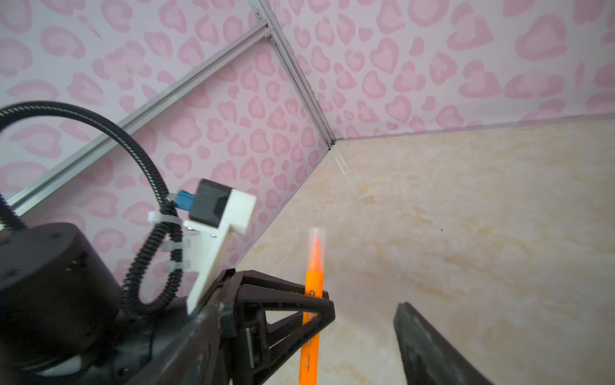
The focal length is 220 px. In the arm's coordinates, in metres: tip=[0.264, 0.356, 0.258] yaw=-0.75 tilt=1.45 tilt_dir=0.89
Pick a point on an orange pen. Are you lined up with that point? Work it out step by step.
Orange pen: pixel (308, 371)
Going straight down, the gripper lands: below the picture
Offset right in the picture ≈ -0.060 m
Offset up in the picture ≈ 0.021 m
Picture right, in the arm's axes = (cos(yaw), sin(yaw)) = (cos(-0.75), sin(-0.75)) = (0.732, -0.682)
Picture up, in the arm's axes = (-sin(yaw), cos(yaw)) = (0.682, 0.732)
Move = offset right × picture right + offset up × picture up = -0.060 × (0.732, -0.682) + 0.021 × (0.682, 0.732) = (-0.030, 0.056) m
Goal = tip + move = (0.264, 0.356) + (-0.030, 0.056) = (0.234, 0.412) m
Length of the move = √((-0.030)² + 0.056²) = 0.064 m
Lined up (within 0.02 m)? 0.064 ≥ 0.02, so no
